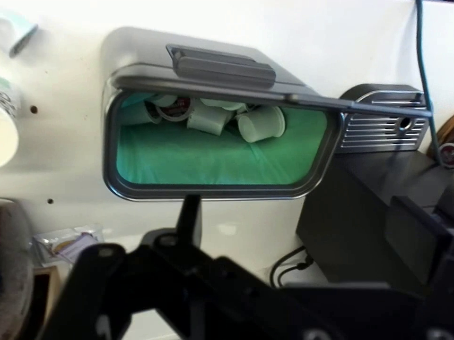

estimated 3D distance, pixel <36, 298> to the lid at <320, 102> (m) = 0.481
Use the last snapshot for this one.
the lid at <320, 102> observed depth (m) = 0.342
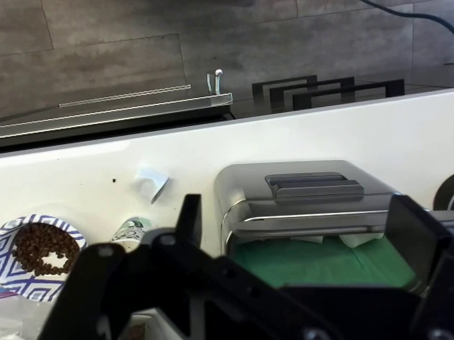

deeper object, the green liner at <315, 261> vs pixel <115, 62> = pixel <115, 62>
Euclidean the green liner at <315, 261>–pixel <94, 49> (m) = 1.150
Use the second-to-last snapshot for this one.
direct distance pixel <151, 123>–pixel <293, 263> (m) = 0.514
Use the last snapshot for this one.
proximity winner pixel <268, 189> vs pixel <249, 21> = pixel <268, 189>
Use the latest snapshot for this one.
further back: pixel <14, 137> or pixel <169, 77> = pixel <169, 77>
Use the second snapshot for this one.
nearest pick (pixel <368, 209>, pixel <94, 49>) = pixel <368, 209>
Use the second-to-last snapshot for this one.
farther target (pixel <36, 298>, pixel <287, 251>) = pixel <287, 251>
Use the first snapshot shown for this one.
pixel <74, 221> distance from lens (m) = 0.577
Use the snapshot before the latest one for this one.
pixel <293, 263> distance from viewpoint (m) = 0.810
